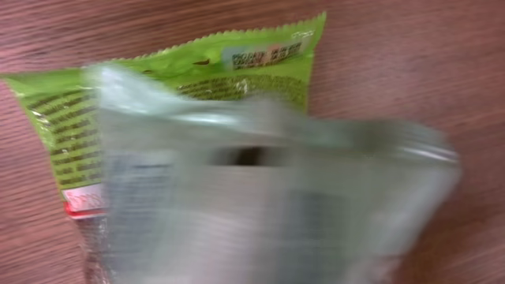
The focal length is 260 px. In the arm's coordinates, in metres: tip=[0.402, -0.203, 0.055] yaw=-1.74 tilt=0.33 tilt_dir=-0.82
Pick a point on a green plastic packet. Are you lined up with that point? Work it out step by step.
Green plastic packet: pixel (235, 62)
Where the gripper would land: (229, 176)
Offset right in the picture ≈ 0.004 m
Offset up in the picture ≈ 0.068 m
Picture right, in the arm's axes = (cos(yaw), sin(yaw)) = (cos(-1.74), sin(-1.74)) = (-0.168, -0.986)
Picture up, in the arm's axes = (-sin(yaw), cos(yaw)) = (0.986, -0.168)
Move = offset right × picture right + offset up × picture up = 0.004 × (-0.168, -0.986) + 0.068 × (0.986, -0.168) = (0.066, -0.015) m
Target = tip + move = (0.402, -0.203) + (0.066, -0.015) = (0.468, -0.218) m
Length of the move = √(0.066² + (-0.015)²) = 0.068 m
Lined up (within 0.02 m)? 0.068 ≥ 0.02, so no
